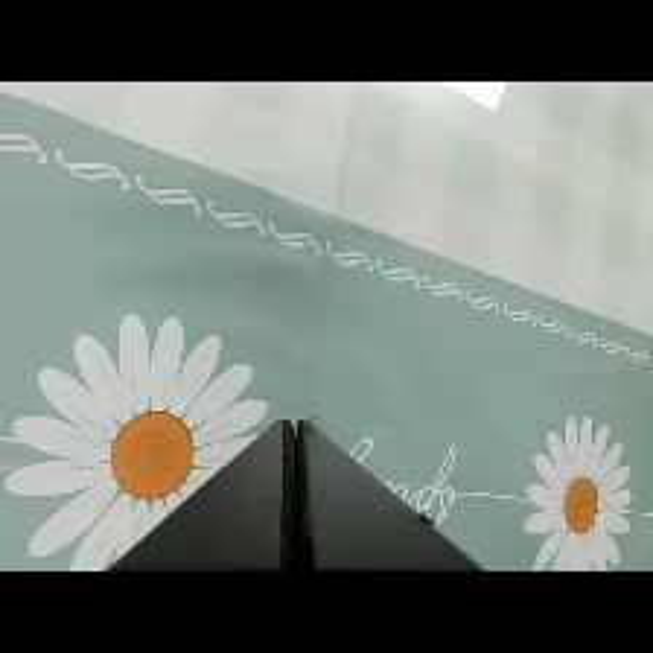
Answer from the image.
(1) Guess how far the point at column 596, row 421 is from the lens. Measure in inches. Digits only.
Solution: 19.3
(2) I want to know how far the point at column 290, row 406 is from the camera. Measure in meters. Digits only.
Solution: 0.343
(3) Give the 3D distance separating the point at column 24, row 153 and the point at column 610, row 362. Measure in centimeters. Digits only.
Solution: 41.1
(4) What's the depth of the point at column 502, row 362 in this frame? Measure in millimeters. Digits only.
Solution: 435
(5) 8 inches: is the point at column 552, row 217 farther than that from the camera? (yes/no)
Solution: yes
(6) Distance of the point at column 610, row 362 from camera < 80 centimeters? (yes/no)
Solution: yes
